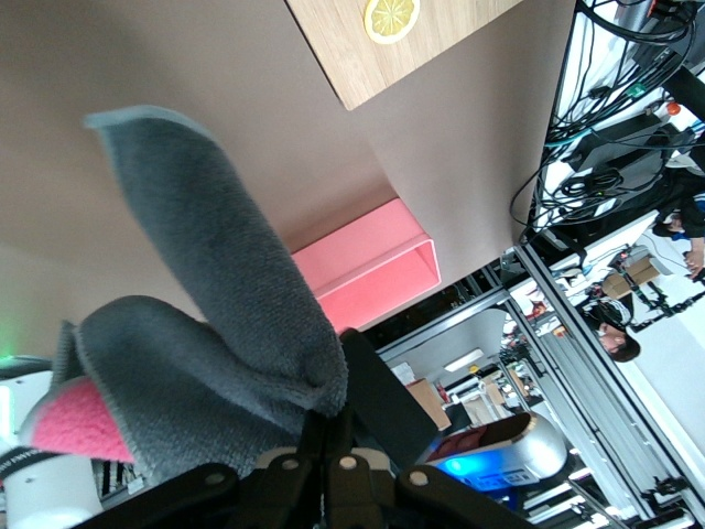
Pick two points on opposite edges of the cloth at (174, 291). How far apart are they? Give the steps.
Actual span ≈ 9.8 cm
Opposite edges: (76, 345), (277, 236)
Span in pixels = sqrt((277 - 76)^2 + (345 - 236)^2) = 229 px
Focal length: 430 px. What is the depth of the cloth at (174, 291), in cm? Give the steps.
Depth = focal length * actual span / span in pixels = 430 * 9.8 / 229 = 18.4 cm
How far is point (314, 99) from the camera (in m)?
0.486
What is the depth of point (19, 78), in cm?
33.9
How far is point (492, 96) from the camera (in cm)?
62.2
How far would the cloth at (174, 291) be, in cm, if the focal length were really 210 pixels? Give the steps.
Depth = focal length * actual span / span in pixels = 210 * 9.8 / 229 = 9.0 cm
